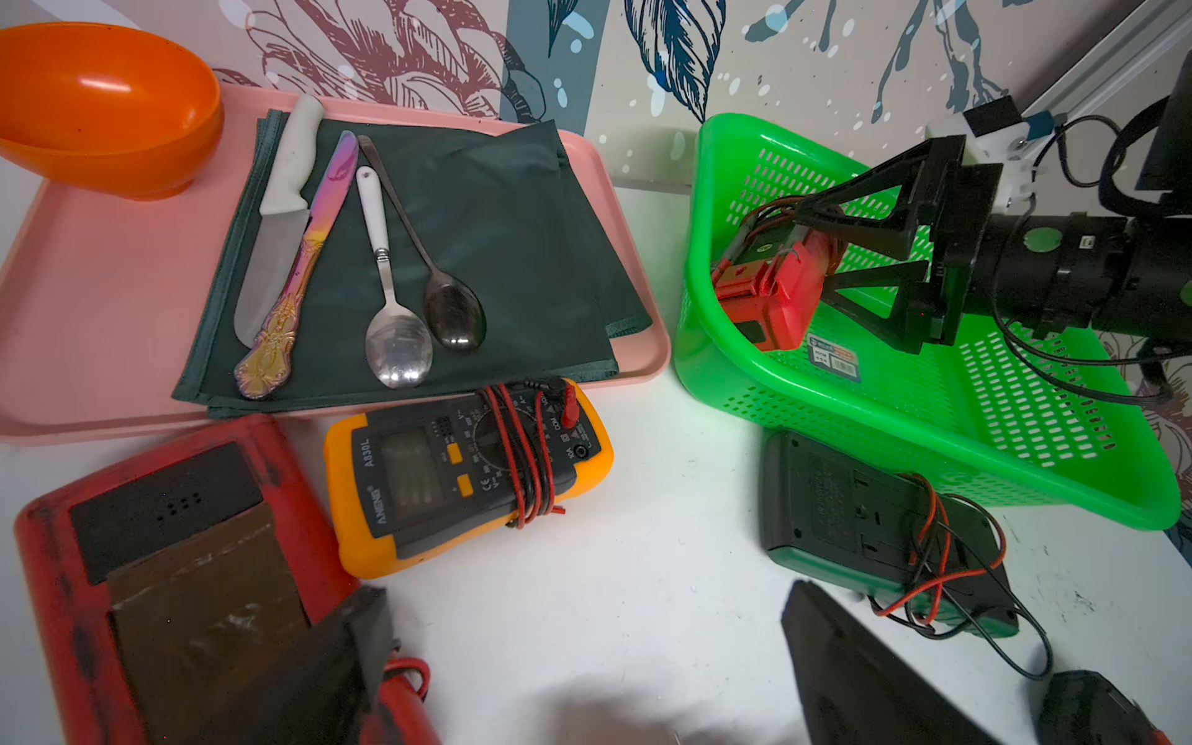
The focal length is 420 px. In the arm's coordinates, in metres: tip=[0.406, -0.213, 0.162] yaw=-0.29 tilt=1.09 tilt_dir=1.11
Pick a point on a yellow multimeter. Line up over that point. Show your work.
Yellow multimeter: at (419, 485)
Spot straight below the gripper: (502, 635)
Error right in the image ~ -0.050 m
Error up in the image ~ 0.054 m
Image right, in the arm's axes = (cos(yaw), sin(yaw)) = (cos(-0.29), sin(-0.29)) = (0.958, -0.286)
Image up, in the arm's axes = (-sin(yaw), cos(yaw)) = (0.286, 0.958)
Move = error right * image right + error up * image up = -0.050 * (0.958, -0.286) + 0.054 * (0.286, 0.958) = (-0.032, 0.066) m
Goal = tip + move = (0.406, -0.213) + (-0.032, 0.066) = (0.374, -0.147) m
Length of the move = sqrt((-0.032)**2 + 0.066**2) = 0.073 m
Already lined up (within 0.02 m)? 0.073 >= 0.02, so no
